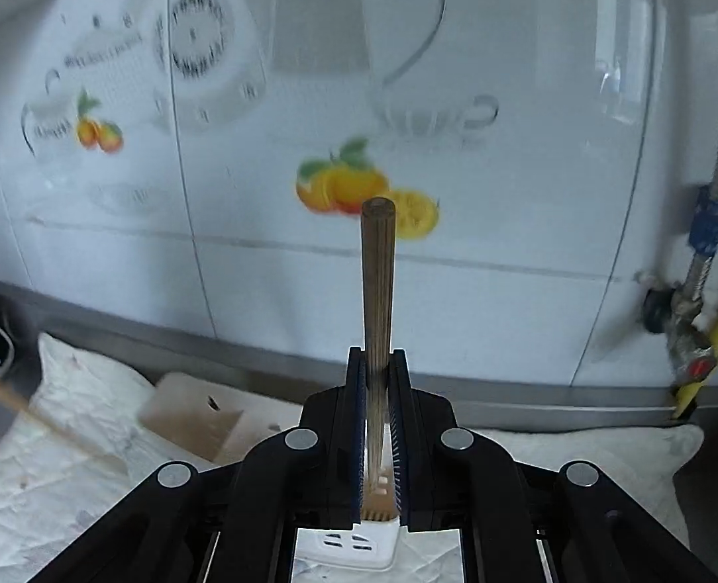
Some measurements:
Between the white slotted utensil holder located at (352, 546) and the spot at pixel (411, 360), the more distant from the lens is the spot at pixel (411, 360).
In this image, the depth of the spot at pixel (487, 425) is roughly 32.3 cm.
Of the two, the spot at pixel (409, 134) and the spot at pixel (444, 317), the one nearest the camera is the spot at pixel (409, 134).
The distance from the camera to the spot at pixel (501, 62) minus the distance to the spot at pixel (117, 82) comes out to -5.5 cm.
